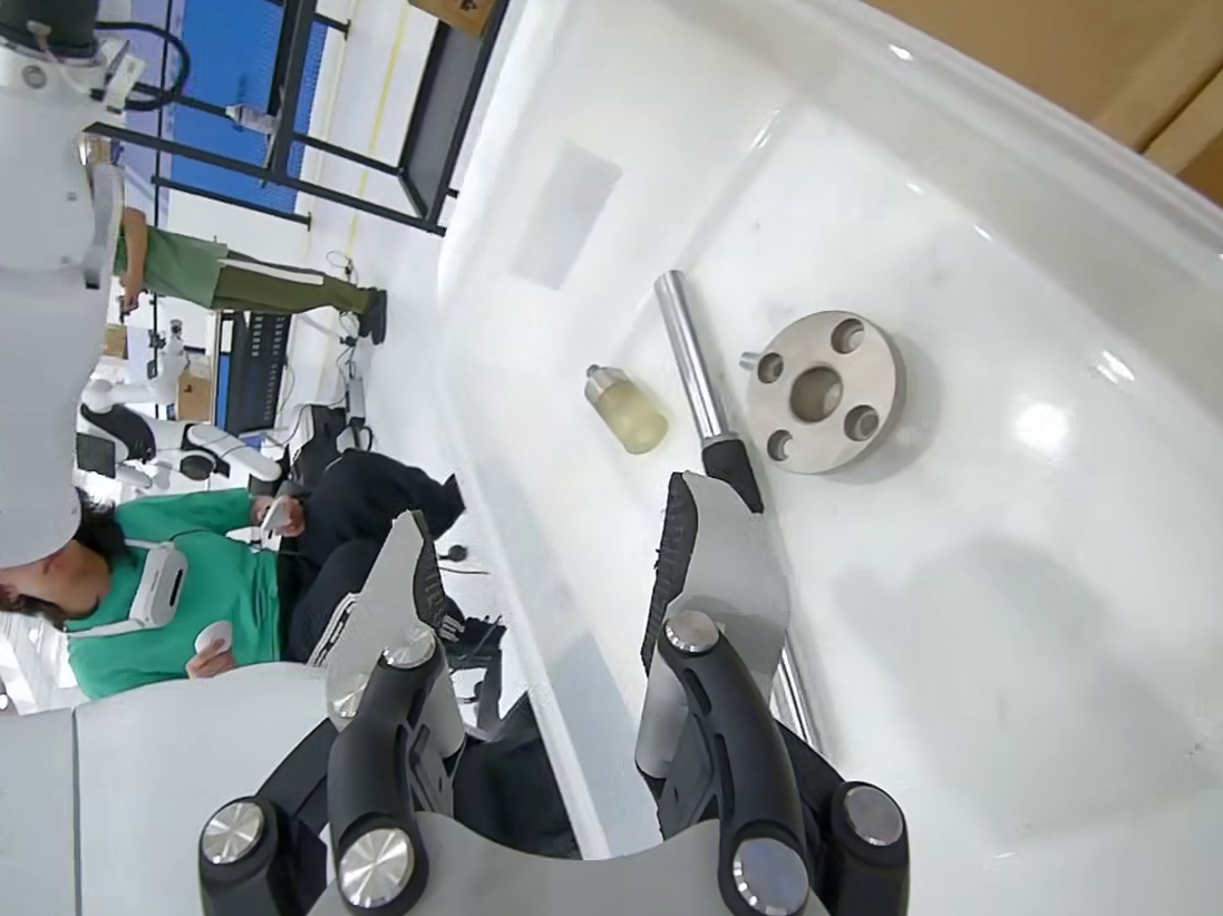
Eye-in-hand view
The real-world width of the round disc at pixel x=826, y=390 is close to 2 inches.
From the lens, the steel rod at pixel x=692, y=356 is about 10 inches away.
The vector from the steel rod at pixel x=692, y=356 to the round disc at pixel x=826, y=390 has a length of 3 inches.
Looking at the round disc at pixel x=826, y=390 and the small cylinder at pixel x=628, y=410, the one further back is the small cylinder.
